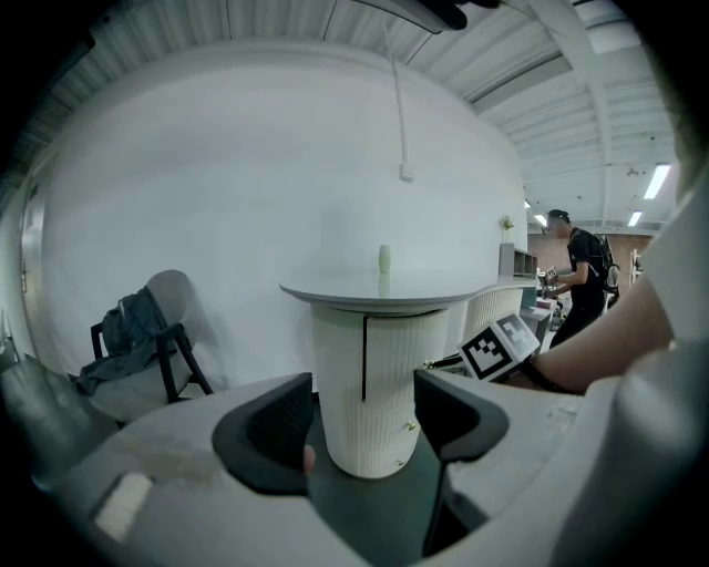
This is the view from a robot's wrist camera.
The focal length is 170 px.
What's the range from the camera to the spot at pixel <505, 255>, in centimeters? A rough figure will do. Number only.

121

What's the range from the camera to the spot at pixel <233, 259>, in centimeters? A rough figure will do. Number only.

62

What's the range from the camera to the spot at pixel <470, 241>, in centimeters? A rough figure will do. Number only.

109

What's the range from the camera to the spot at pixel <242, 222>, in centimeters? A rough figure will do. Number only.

61

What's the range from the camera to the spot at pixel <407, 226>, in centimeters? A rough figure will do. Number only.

89

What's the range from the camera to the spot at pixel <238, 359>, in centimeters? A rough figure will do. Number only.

67

